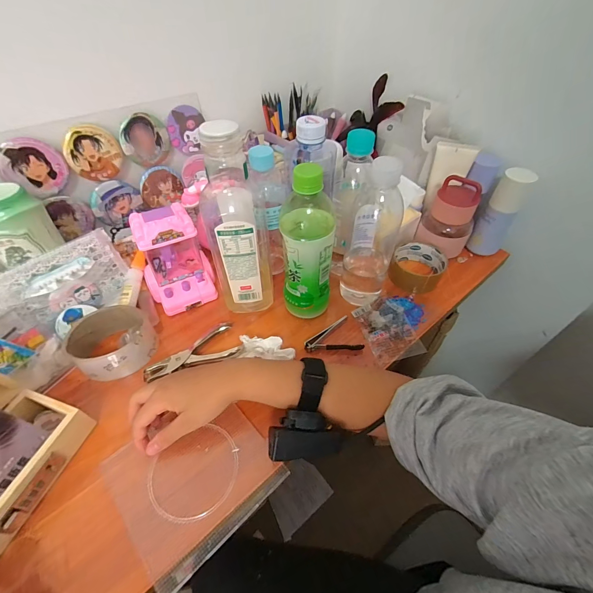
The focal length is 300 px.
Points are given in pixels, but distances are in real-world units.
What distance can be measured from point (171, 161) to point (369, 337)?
0.43m

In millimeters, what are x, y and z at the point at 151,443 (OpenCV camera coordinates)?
(-149, 151, 312)

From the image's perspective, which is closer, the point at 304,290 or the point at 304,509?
the point at 304,290

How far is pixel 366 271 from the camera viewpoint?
1.521ft

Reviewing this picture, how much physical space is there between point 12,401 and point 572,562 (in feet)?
1.55

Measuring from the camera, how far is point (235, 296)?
423 mm

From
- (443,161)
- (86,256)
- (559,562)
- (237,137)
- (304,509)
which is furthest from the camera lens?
(304,509)

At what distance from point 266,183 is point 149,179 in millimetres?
226

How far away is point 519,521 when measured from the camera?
0.18 m

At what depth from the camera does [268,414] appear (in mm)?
356

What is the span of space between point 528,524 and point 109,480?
35.3cm

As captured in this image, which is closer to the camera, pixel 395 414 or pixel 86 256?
pixel 395 414

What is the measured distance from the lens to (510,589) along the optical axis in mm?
187

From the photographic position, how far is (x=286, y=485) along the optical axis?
2.945 ft

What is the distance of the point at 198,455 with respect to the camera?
0.32m

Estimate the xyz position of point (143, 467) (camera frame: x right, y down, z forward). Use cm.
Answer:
(-15.8, 17.7, 31.4)

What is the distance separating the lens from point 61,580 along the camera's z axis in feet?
0.86

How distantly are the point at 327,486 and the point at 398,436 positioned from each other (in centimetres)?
75.3

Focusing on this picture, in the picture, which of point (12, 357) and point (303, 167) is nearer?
point (303, 167)

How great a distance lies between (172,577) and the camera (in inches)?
10.31

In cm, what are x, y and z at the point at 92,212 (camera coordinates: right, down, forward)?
(-31.1, -12.8, 46.3)

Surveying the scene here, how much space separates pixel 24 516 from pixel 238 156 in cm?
39.7

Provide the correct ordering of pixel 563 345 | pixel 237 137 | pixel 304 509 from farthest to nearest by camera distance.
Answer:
1. pixel 304 509
2. pixel 563 345
3. pixel 237 137
